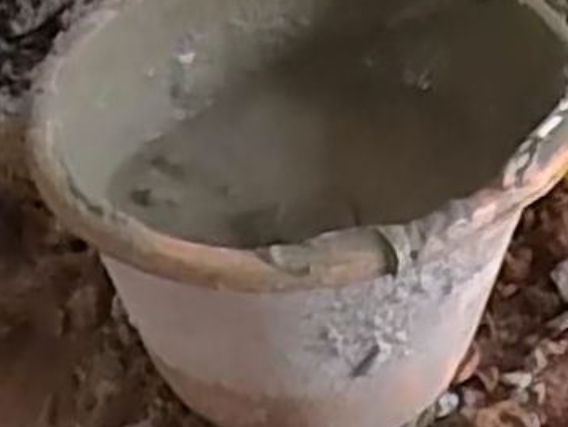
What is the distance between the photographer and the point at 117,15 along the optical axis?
614 mm

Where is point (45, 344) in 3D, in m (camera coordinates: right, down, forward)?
(-0.136, 0.075, 0.677)

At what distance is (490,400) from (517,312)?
74 millimetres

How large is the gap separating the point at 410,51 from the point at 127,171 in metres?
0.183

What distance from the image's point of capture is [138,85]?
0.649 meters

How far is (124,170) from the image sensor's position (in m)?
0.651

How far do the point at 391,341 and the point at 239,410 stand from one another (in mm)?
101

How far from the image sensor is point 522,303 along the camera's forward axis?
745mm

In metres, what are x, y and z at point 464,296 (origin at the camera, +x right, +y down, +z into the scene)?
(0.091, 0.042, 0.577)

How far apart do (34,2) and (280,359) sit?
607 mm

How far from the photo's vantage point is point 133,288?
21.14 inches

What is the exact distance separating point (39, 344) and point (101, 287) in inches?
2.14

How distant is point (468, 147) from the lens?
0.635 m

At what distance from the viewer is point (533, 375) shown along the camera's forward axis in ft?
2.274

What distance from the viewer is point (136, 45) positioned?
2.084 feet

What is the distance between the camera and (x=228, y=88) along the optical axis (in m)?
0.694

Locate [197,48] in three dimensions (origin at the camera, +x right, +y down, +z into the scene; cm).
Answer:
(-5.0, -9.6, 67.4)
